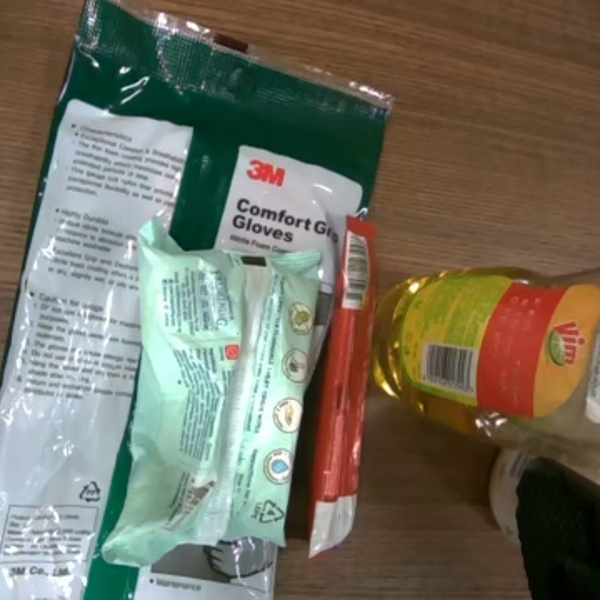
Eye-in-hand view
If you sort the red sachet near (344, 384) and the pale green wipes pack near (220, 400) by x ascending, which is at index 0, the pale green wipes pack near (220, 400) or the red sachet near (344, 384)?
the pale green wipes pack
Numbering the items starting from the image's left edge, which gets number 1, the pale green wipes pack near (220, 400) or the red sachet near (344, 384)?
the pale green wipes pack
